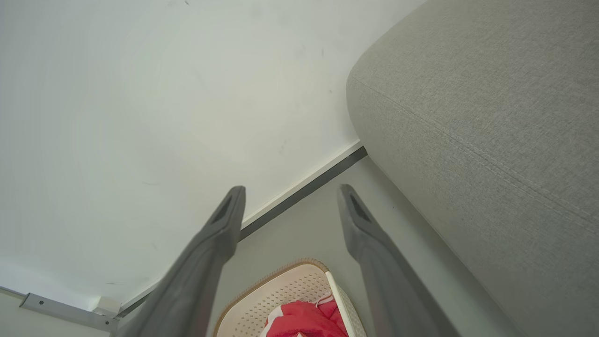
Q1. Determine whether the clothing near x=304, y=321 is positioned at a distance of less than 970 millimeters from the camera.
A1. Yes.

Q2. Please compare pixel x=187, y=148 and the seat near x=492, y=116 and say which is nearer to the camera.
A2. The seat near x=492, y=116.

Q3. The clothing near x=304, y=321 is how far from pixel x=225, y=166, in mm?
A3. Roughly 446 millimeters.

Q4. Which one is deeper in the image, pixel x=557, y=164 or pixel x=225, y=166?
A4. Pixel x=225, y=166.

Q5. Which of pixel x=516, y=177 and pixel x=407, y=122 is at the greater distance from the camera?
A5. Pixel x=407, y=122.

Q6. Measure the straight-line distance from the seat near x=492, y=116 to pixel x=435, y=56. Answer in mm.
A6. Roughly 132 millimeters.

